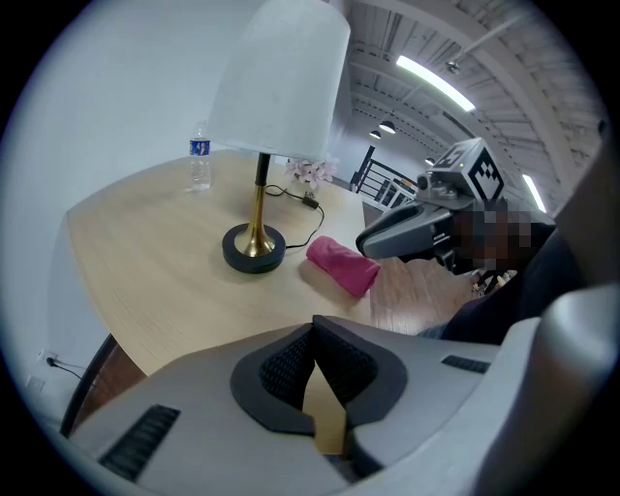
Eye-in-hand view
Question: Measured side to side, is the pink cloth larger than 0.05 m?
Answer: yes

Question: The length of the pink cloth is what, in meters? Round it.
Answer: 0.15 m

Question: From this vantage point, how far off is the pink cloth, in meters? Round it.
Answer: 0.28 m

